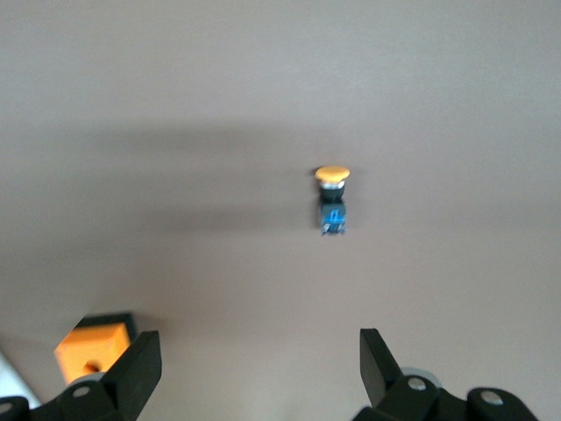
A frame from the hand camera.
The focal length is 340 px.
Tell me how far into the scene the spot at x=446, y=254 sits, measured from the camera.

Approximately 462 mm.

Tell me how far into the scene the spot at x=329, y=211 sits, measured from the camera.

Approximately 408 mm.

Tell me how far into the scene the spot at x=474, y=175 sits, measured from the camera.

Approximately 429 mm.

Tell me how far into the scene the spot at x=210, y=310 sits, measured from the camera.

Approximately 480 mm.

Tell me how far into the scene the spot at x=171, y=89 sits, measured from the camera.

Approximately 391 mm.

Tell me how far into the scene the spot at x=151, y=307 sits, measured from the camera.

Approximately 477 mm.

